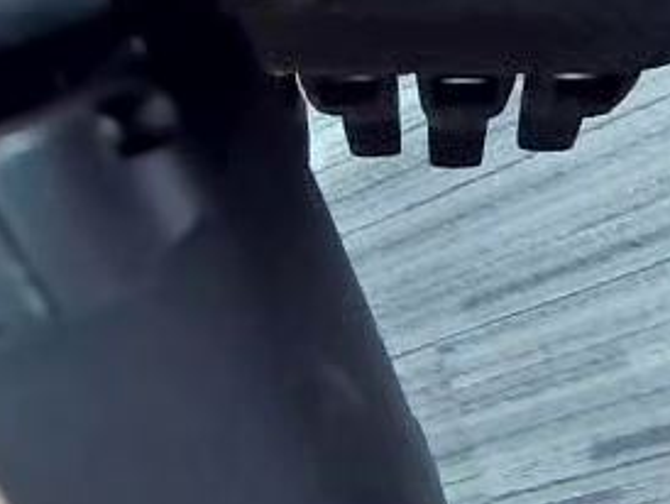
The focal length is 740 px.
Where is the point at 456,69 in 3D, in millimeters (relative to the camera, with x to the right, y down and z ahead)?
(11, -17, 68)

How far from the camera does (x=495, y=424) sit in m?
0.592

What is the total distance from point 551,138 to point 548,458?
1.672 ft

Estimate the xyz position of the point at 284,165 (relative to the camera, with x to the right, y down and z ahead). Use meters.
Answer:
(-0.004, -0.007, 0.059)

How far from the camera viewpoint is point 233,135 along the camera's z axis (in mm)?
54

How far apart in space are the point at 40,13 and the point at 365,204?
60.9 cm

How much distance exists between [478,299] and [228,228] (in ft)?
1.863

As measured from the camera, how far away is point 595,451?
55.7cm

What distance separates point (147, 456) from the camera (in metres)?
0.056

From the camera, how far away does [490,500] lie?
590 millimetres

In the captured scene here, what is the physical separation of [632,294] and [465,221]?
146 millimetres

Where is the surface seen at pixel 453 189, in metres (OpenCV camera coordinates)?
(0.100, -0.053, 0.621)

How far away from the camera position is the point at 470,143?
0.398 ft

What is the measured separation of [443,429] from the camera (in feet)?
2.006

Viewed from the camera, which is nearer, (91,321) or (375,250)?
(91,321)

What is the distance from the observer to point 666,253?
0.544 meters

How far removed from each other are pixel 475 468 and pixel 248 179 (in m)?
0.586

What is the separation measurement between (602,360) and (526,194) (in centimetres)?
14.6

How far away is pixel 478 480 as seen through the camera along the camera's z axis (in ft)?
1.954

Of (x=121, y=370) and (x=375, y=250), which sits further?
(x=375, y=250)
